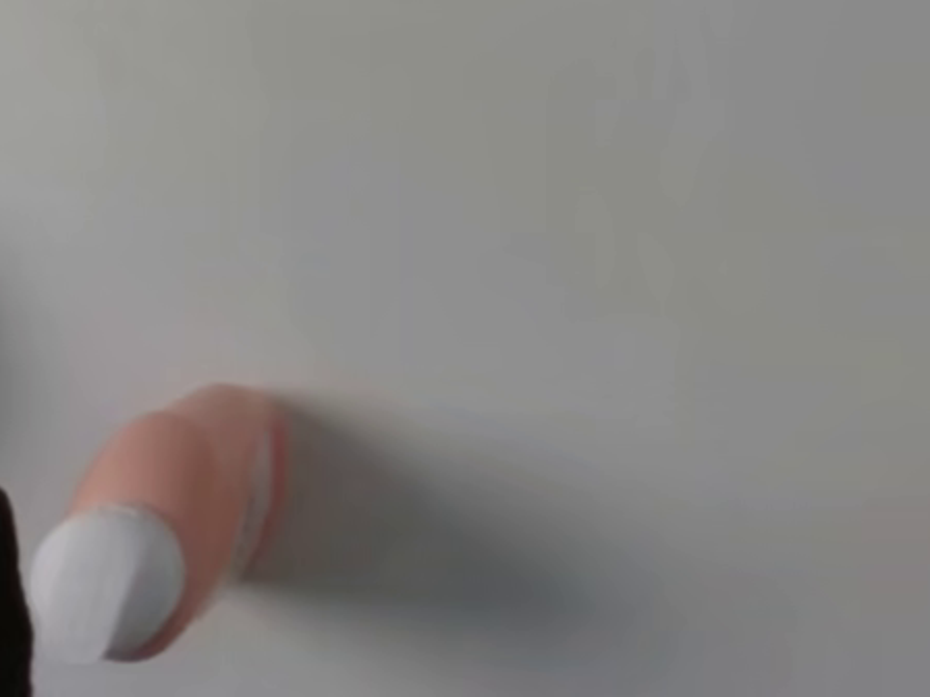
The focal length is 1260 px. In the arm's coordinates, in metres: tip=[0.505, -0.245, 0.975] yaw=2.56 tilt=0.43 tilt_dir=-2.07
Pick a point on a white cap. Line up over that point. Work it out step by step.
White cap: pixel (111, 571)
Spot straight below the gripper: (476, 330)
Error right in the image ≈ -0.073 m
Error up in the image ≈ -0.040 m
Image right, in the arm's axes = (cos(yaw), sin(yaw)) = (cos(2.56), sin(2.56)) = (-0.836, 0.549)
Image up, in the arm's axes = (-sin(yaw), cos(yaw)) = (-0.549, -0.836)
Move = error right · image right + error up · image up = -0.073 · (-0.836, 0.549) + (-0.040) · (-0.549, -0.836) = (0.083, -0.007) m
New position = tip + move = (0.505, -0.245) + (0.083, -0.007) = (0.588, -0.252) m
Length of the move = √(0.083² + (-0.007)²) = 0.083 m
Lined up already (within 0.02 m)? 0.083 ≥ 0.02, so no
